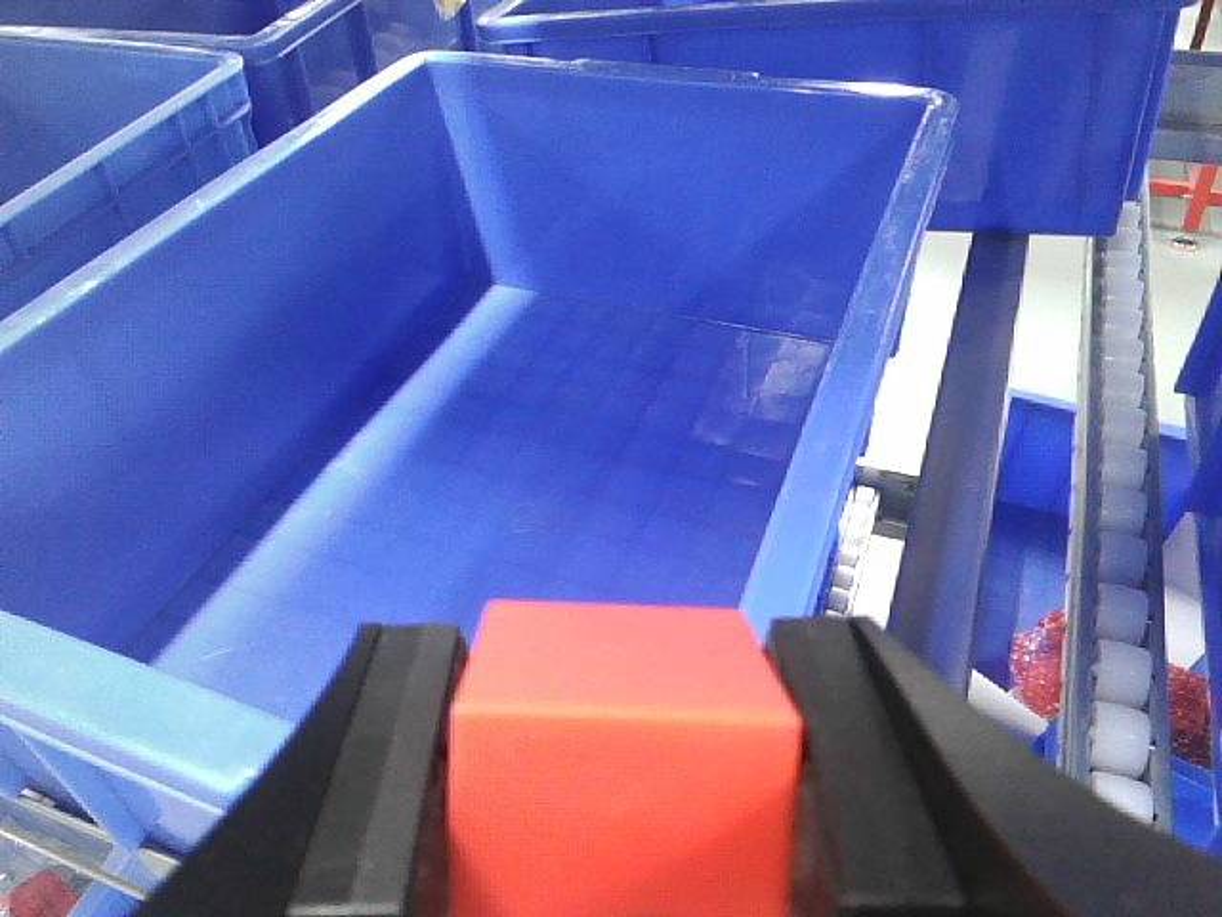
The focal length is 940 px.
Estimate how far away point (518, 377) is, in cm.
62.6
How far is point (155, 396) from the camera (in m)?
0.46
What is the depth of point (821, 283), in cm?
60.5
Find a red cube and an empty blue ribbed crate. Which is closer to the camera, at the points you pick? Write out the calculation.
Red cube: at (623, 755), depth ≈ 9.1 cm
Empty blue ribbed crate: at (571, 440), depth ≈ 57.6 cm
Comparison: 9.1 < 57.6
Answer: red cube
